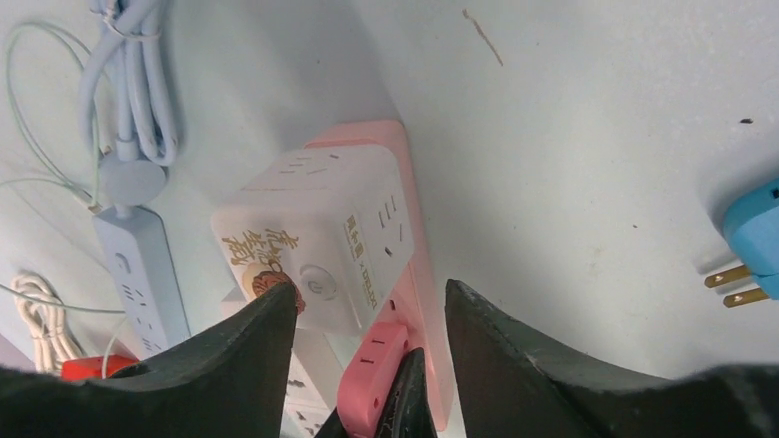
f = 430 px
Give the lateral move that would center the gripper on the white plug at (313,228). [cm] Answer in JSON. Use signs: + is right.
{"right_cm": -1.8}

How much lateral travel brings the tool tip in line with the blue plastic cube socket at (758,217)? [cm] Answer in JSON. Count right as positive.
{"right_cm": 13.4}

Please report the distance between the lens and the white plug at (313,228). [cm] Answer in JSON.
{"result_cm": 13.9}

